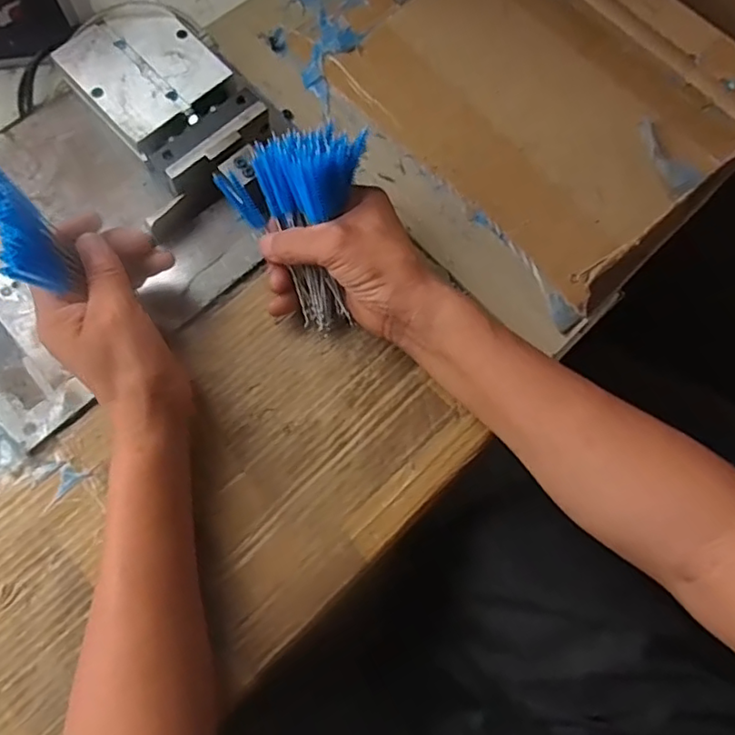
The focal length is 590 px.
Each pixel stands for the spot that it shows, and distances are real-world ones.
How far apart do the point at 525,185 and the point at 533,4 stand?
20.0 cm

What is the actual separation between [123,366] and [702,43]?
1.799 ft

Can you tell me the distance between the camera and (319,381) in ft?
1.44

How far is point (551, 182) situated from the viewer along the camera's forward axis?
19.57 inches

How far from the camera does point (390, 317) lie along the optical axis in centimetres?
39.0

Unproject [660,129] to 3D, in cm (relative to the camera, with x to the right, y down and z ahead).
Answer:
(25.5, -21.2, 53.0)

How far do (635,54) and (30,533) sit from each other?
0.64 meters

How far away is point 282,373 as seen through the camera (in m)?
0.44

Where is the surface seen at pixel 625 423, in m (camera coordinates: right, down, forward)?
(0.156, 0.033, 0.380)

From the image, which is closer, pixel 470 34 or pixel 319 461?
pixel 319 461

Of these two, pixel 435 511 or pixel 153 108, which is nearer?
pixel 153 108

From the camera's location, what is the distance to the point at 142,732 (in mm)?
307

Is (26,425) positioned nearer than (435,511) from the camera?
Yes

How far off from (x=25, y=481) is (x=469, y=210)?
0.39 m

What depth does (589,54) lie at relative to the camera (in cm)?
53.9

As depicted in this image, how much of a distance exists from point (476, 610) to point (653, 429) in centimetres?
21.4

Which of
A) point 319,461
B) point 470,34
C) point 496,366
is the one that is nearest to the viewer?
point 496,366

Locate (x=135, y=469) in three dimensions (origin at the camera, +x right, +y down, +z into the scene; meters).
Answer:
(-0.136, 0.059, 0.338)

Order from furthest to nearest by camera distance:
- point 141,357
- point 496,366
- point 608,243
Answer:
point 608,243 > point 496,366 > point 141,357

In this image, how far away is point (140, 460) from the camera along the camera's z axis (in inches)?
13.39

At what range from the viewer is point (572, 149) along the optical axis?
50.6 centimetres

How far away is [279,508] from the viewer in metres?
0.41

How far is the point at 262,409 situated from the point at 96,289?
0.469 feet
